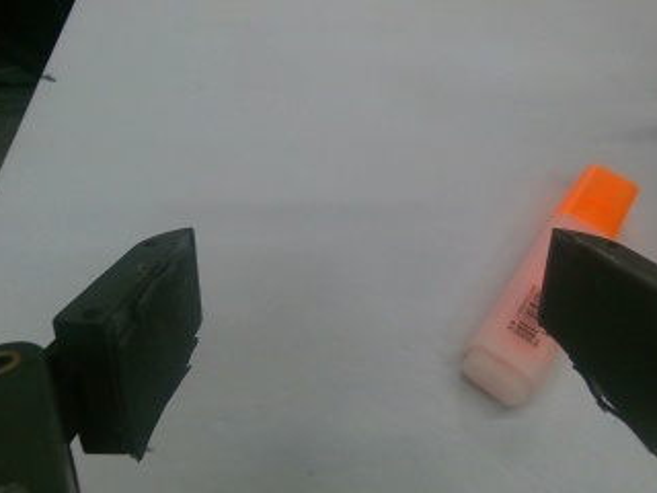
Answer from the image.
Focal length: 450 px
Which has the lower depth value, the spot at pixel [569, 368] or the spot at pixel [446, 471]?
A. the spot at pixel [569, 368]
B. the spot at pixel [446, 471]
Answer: B. the spot at pixel [446, 471]
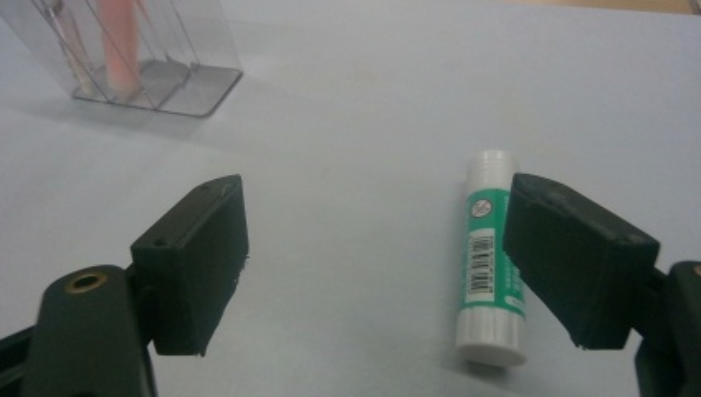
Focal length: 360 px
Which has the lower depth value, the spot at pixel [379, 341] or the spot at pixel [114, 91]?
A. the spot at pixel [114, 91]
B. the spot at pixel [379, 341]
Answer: B. the spot at pixel [379, 341]
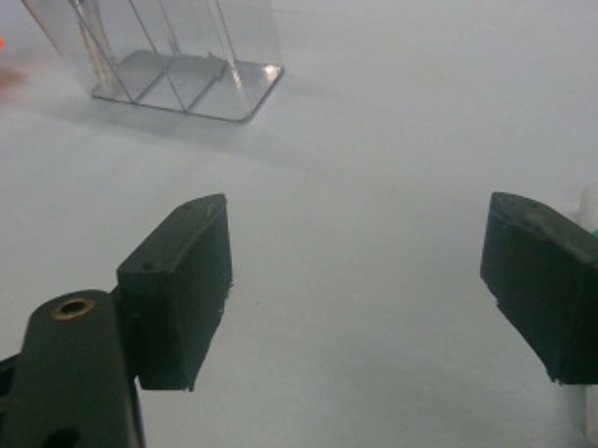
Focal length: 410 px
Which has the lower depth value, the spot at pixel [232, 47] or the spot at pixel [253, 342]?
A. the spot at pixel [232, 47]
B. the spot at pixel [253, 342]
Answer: B. the spot at pixel [253, 342]
